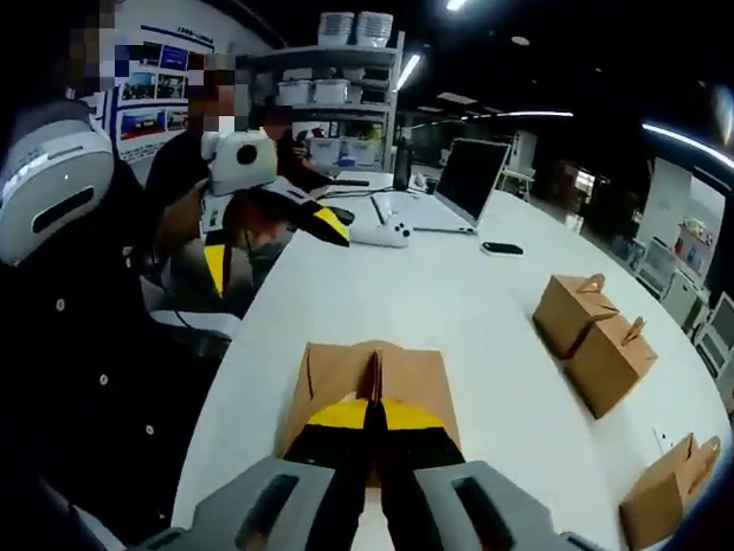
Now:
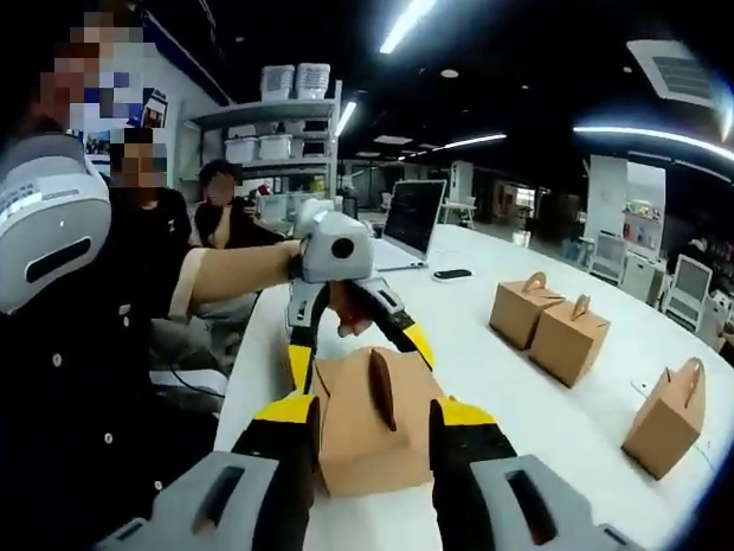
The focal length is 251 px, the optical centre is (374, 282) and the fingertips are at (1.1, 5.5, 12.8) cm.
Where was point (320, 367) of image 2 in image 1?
[313, 357]
